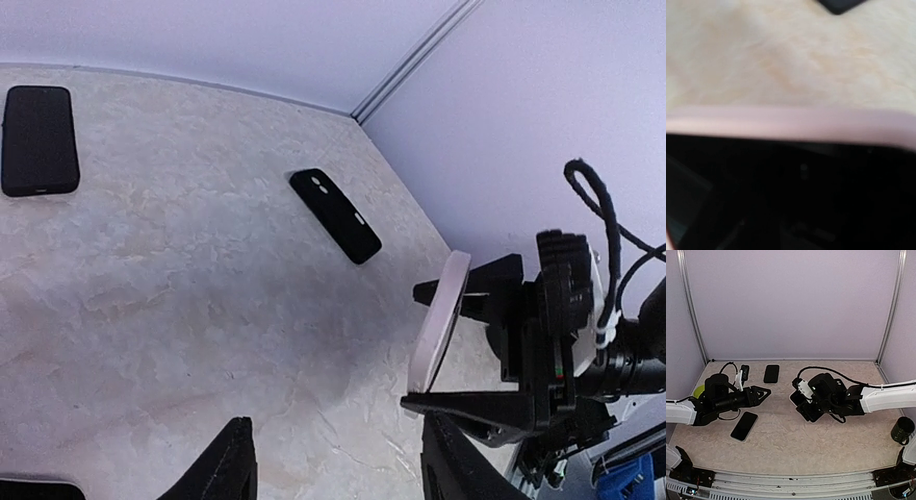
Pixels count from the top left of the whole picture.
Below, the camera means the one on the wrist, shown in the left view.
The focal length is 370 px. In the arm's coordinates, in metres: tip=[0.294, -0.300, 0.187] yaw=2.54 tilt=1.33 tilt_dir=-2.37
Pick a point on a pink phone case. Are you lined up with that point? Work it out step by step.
Pink phone case: at (436, 319)
Spot straight below the gripper: (173, 485)
Offset right in the picture ≈ 0.070 m
Offset up in the picture ≈ 0.071 m
Picture right, in the arm's axes = (cos(yaw), sin(yaw)) = (cos(2.54), sin(2.54)) = (-0.824, 0.566)
Picture up, in the arm's axes = (-sin(yaw), cos(yaw)) = (-0.566, -0.824)
Move = offset right * picture right + offset up * picture up = 0.070 * (-0.824, 0.566) + 0.071 * (-0.566, -0.824) = (-0.098, -0.019) m
New position = tip + move = (0.294, -0.300) + (-0.098, -0.019) = (0.196, -0.319) m
Length of the move = sqrt((-0.098)^2 + (-0.019)^2) = 0.100 m
Lined up (within 0.02 m)? 0.100 >= 0.02, so no
